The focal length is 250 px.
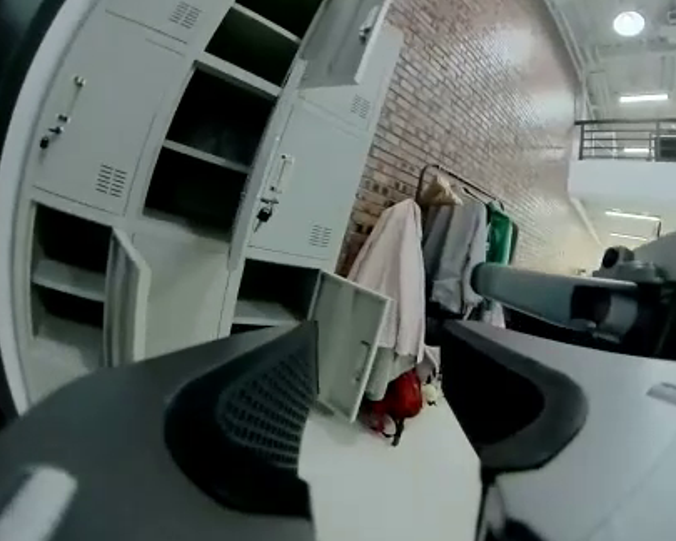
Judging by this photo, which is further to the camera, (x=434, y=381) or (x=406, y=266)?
(x=434, y=381)

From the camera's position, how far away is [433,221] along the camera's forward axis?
1.383 meters

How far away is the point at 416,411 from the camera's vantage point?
1308mm

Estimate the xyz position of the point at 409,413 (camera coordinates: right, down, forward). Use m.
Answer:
(0.349, 0.776, 1.286)

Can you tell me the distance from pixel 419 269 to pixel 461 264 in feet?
0.805

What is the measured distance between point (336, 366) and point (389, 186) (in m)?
1.014

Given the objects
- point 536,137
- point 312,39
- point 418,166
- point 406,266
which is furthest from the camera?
point 536,137

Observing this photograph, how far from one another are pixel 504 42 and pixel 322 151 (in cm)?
261.3

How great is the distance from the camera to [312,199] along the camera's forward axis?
74.0 centimetres

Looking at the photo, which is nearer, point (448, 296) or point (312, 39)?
point (312, 39)

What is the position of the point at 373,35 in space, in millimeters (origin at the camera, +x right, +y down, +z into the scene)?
(60, -536, 419)

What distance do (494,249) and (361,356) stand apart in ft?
3.896

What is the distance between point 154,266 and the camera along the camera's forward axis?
0.596 m

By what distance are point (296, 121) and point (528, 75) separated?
311.3 centimetres

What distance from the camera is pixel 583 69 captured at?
8.097 ft

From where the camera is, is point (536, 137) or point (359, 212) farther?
point (536, 137)

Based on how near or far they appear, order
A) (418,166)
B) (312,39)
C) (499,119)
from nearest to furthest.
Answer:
(312,39) < (418,166) < (499,119)

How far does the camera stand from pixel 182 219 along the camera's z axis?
2.271 feet

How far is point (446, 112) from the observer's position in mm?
1409

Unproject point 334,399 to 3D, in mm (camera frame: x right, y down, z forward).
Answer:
(-20, 417, 814)

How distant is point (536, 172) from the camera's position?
235.9 centimetres

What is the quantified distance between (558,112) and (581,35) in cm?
196.7

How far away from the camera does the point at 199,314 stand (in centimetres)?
69.4
